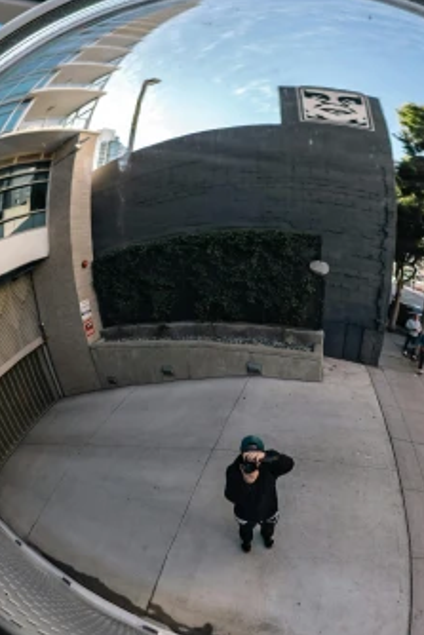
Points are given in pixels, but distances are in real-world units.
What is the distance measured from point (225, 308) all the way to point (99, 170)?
0.32 metres

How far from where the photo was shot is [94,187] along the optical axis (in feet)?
6.90

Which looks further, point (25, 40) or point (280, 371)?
point (25, 40)

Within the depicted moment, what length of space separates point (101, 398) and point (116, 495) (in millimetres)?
152

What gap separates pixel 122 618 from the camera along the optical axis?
209cm

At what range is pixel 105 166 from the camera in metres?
2.12

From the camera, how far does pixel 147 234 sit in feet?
6.70

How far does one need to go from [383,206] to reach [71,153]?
20.2 inches

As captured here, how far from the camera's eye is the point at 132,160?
2100mm

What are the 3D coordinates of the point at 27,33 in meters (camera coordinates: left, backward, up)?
(0.36, -2.58, 0.55)

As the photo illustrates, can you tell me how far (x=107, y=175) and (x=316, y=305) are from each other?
1.30 feet

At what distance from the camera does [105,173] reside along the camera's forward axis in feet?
6.91

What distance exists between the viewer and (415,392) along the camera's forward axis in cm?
204

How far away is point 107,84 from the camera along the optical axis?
7.31ft

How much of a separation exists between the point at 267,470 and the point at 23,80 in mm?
889

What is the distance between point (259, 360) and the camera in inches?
78.0

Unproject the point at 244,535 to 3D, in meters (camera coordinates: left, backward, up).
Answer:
(-0.05, -1.97, -0.33)

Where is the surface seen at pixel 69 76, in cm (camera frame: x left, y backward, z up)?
(25, -230, 41)

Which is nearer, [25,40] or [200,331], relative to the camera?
[200,331]

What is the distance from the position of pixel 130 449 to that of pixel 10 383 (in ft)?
0.83

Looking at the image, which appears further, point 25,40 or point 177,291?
point 25,40
